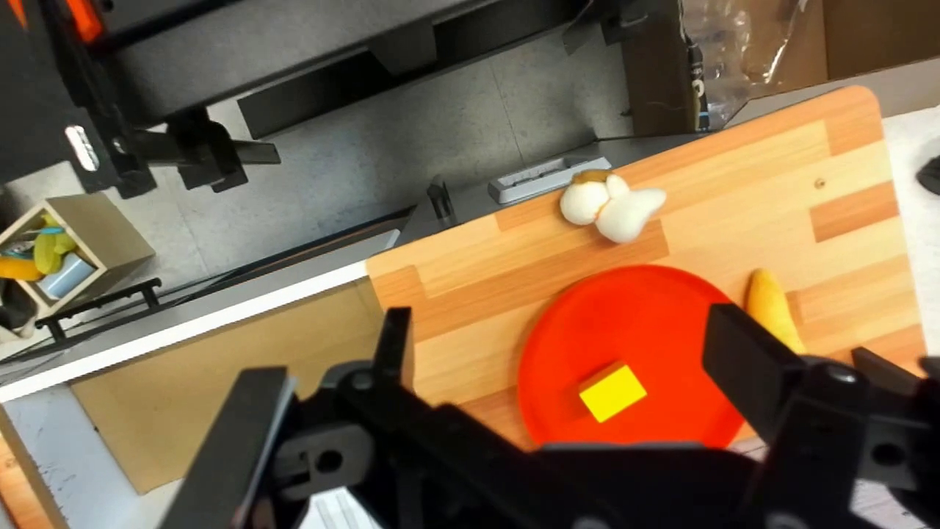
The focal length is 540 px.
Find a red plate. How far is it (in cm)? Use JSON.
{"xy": [646, 308], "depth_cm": 43.2}
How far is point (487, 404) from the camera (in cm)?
44.8
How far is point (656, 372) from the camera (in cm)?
44.0
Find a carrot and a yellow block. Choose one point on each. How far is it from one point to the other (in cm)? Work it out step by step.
Carrot: pixel (773, 308), depth ≈ 41.8 cm
Yellow block: pixel (614, 391), depth ≈ 42.1 cm
Offset across the image ≈ 13.9 cm
Depth offset = 42.1 - 41.8 = 0.3 cm
Straight-line distance = √(offset across the image² + depth offset²) = √(13.9² + 0.3²) = 13.9 cm
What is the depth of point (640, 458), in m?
0.095
